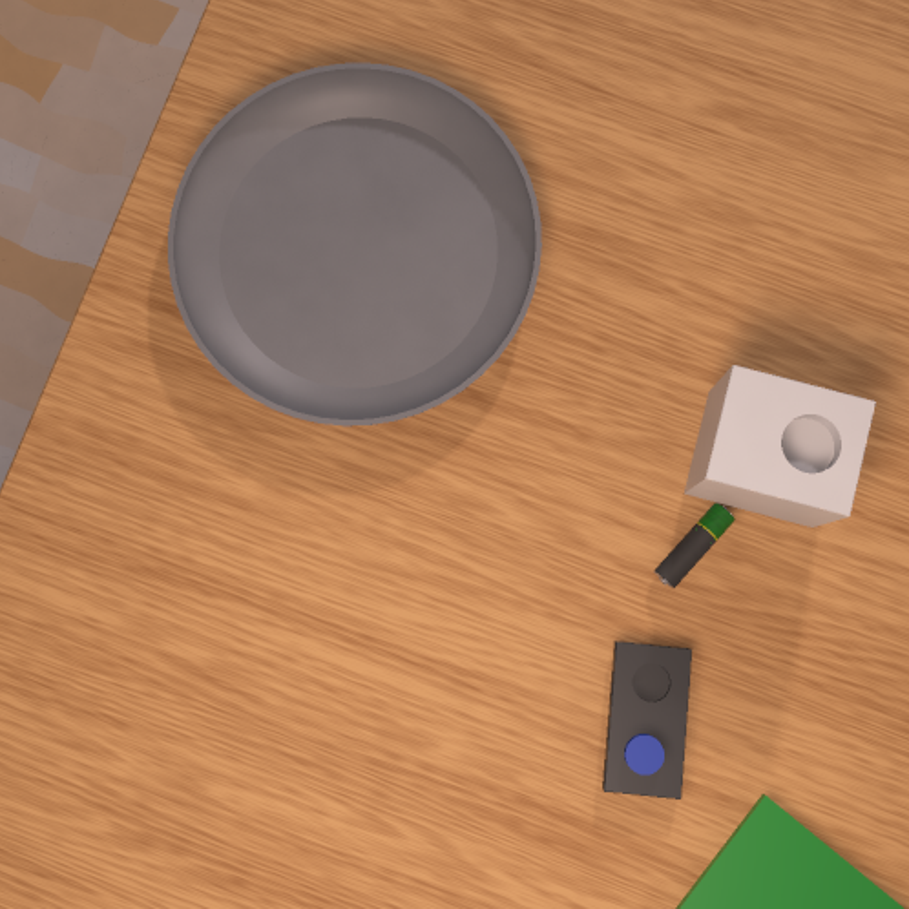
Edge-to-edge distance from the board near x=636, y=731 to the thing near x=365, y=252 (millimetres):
155
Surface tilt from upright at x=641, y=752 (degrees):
90
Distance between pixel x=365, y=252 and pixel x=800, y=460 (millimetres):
263
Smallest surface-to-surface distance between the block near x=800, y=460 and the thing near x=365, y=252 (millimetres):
108
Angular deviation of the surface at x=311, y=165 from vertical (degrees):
90
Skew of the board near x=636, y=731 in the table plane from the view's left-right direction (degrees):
84
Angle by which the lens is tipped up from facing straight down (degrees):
7
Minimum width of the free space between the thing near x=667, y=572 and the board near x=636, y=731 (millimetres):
30
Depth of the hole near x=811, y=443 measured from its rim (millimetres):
14
